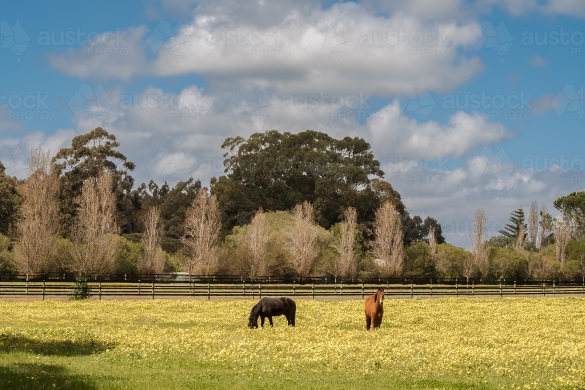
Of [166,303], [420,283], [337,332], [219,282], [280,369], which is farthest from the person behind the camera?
[420,283]

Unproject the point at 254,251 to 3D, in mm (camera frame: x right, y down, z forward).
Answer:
(-4110, 6117, 73875)

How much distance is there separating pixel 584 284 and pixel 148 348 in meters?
56.6

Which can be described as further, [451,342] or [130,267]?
[130,267]

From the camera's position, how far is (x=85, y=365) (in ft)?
55.9

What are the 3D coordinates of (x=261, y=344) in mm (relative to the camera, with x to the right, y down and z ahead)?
(-947, 4533, 20531)

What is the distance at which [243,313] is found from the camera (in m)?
33.5

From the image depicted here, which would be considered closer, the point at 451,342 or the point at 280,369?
the point at 280,369

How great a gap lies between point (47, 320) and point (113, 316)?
114 inches

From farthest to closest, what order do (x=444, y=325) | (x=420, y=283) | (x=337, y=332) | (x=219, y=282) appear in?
(x=420, y=283)
(x=219, y=282)
(x=444, y=325)
(x=337, y=332)

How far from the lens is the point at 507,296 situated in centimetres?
5550

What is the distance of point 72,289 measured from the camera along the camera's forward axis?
42.9m

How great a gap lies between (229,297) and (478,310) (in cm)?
1700

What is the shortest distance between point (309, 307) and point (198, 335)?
15791 millimetres

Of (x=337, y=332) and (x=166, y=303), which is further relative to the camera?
(x=166, y=303)

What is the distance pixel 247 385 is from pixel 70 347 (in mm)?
7526

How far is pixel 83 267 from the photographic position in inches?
2574

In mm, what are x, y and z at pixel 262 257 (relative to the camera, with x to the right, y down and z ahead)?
(-3210, 6800, 73688)

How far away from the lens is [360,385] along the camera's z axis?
49.6 feet

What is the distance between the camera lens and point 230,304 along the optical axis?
3962 cm

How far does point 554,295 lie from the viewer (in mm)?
58438

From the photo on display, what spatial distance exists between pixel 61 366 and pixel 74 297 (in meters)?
26.7

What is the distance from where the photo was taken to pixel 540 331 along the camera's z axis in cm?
2683
